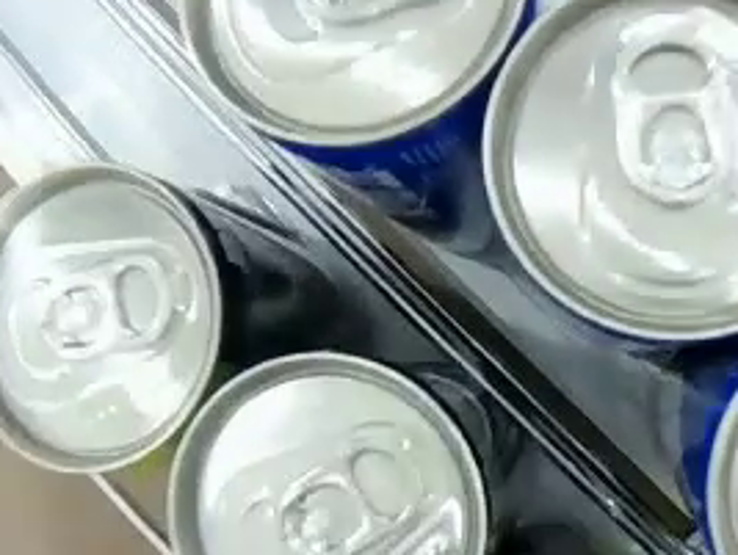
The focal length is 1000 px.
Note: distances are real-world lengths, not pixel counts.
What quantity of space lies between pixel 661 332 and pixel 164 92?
209mm

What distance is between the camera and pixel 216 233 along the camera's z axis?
0.560 ft

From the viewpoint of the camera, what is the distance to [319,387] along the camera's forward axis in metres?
0.155

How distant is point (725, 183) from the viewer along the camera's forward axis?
4.96 inches

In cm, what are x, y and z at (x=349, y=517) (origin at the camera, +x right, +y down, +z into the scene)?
(-0.4, 3.7, 15.3)

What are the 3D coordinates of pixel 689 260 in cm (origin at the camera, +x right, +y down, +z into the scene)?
(4.2, -0.3, 12.6)

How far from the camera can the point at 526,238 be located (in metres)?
0.133

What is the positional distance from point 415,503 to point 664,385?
128mm

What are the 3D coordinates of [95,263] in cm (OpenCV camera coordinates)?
(-4.7, -0.3, 16.7)

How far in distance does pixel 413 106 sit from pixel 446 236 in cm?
9.5

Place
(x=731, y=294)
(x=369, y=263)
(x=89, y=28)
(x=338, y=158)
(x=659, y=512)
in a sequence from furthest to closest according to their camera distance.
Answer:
1. (x=89, y=28)
2. (x=369, y=263)
3. (x=659, y=512)
4. (x=338, y=158)
5. (x=731, y=294)

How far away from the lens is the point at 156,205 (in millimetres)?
166

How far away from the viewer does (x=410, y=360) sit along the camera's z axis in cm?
27.6

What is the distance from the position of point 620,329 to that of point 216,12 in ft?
0.251

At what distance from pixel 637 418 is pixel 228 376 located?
0.135 metres

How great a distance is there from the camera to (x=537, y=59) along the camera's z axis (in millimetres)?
134

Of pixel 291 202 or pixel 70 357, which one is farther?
pixel 291 202

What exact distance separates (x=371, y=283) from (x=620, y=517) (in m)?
0.095

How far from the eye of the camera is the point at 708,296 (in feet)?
0.414

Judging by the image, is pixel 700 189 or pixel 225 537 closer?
pixel 700 189

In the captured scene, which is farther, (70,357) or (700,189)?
(70,357)

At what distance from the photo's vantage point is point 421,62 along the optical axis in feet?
0.454

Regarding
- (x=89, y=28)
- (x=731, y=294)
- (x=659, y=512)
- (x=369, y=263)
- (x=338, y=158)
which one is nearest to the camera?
(x=731, y=294)
